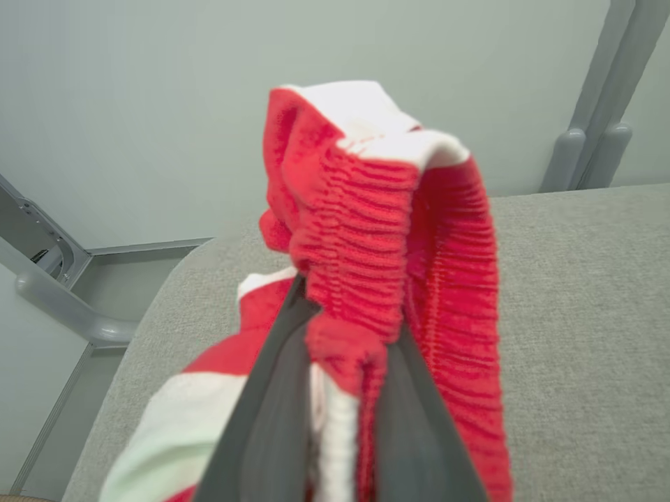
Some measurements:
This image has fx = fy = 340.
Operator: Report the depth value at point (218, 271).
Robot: 0.298 meters
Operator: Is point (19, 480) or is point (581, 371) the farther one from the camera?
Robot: point (19, 480)
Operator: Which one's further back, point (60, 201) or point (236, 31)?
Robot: point (60, 201)
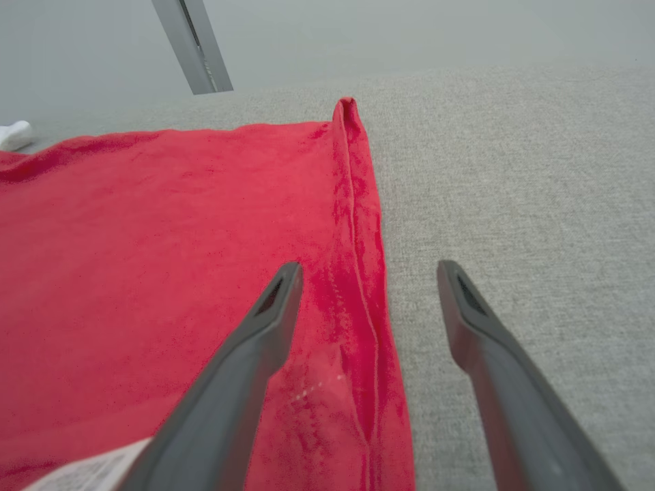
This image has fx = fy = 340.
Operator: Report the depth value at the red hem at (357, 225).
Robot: 0.154 meters
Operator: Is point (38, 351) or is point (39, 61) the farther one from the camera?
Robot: point (39, 61)
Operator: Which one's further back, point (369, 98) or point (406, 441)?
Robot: point (369, 98)
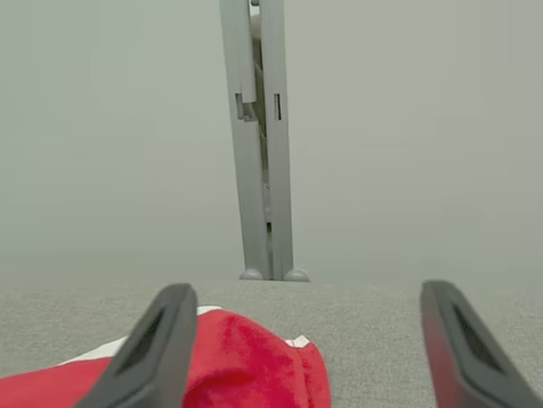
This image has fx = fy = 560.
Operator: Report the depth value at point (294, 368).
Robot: 0.326 meters
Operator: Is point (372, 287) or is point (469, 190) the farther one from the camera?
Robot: point (469, 190)
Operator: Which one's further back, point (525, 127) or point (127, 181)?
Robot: point (127, 181)
